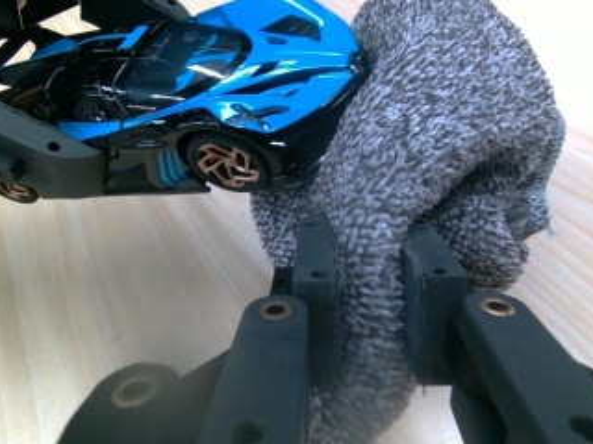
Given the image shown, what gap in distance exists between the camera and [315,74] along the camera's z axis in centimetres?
10.7

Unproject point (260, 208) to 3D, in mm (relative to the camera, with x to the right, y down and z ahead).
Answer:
(-10, -4, 121)

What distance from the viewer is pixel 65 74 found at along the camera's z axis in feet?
0.42

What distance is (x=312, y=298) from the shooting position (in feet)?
0.24

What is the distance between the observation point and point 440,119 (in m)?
0.08

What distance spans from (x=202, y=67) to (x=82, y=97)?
0.04m

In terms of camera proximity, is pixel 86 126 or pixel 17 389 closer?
pixel 86 126

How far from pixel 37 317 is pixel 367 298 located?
0.20 m

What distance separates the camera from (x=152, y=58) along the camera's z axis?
0.12m

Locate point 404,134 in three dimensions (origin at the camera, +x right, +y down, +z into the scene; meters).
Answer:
(0.023, -0.018, 0.083)

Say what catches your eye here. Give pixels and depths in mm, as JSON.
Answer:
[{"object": "car", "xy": [212, 65], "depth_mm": 115}, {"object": "bunched grey terry cloth", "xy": [453, 121], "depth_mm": 82}]

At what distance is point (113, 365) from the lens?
192 mm

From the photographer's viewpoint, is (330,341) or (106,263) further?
(106,263)

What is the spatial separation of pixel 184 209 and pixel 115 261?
4.6cm

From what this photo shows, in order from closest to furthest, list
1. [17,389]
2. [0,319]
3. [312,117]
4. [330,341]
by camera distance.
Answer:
[330,341] < [312,117] < [17,389] < [0,319]

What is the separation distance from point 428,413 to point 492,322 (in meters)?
0.10

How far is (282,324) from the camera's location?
6.5cm

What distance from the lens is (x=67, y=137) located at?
0.367 ft
